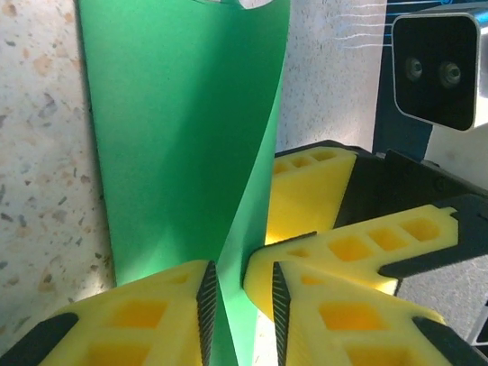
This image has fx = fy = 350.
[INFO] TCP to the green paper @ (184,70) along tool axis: 1.5 inches
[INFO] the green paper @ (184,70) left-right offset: 0.7 inches to the left
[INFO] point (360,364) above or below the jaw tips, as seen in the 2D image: below
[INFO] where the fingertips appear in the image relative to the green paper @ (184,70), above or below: below
